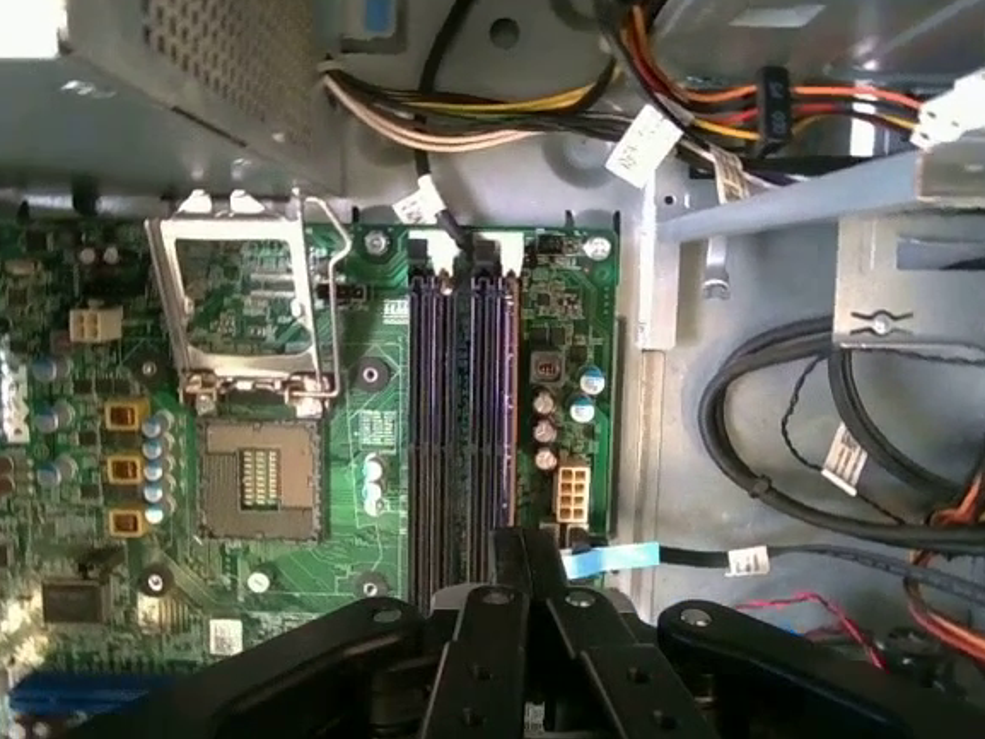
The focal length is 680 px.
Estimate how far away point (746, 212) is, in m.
0.142
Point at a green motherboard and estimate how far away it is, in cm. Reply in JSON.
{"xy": [376, 437], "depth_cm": 22.7}
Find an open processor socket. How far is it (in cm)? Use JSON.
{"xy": [256, 488], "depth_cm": 22.8}
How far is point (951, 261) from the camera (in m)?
0.177
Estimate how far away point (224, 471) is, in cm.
22.5
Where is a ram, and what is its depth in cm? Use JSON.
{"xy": [509, 403], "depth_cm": 20.9}
